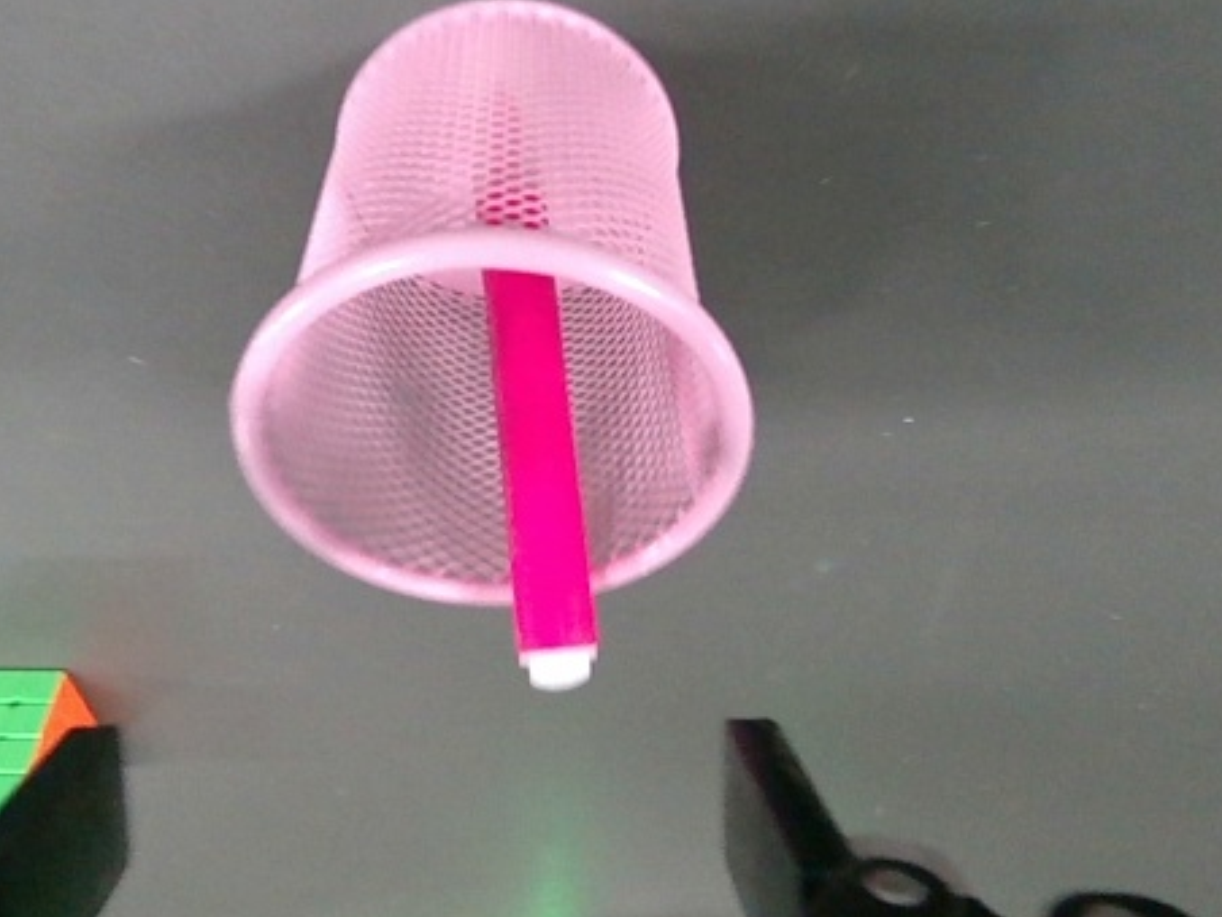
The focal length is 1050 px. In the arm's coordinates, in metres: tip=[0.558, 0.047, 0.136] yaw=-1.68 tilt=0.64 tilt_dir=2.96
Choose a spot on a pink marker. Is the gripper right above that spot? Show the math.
Pink marker: pixel (542, 496)
Where the gripper would land: (480, 273)
Gap right in the picture: about 0.016 m
Gap up in the picture: about 0.011 m, ignoring height (the point only appears below the landing spot because of the viewpoint)
Picture right, in the arm's axes = (cos(yaw), sin(yaw)) = (cos(-1.68), sin(-1.68)) = (-0.109, -0.994)
Picture up, in the arm's axes = (-sin(yaw), cos(yaw)) = (0.994, -0.109)
Move = gap right * picture right + gap up * picture up = 0.016 * (-0.109, -0.994) + 0.011 * (0.994, -0.109) = (0.009, -0.017) m
Target = tip + move = (0.558, 0.047) + (0.009, -0.017) = (0.567, 0.030) m
Length of the move = sqrt(0.009^2 + (-0.017)^2) = 0.019 m
Lined up (within 0.02 m)? 0.019 < 0.02, so yes
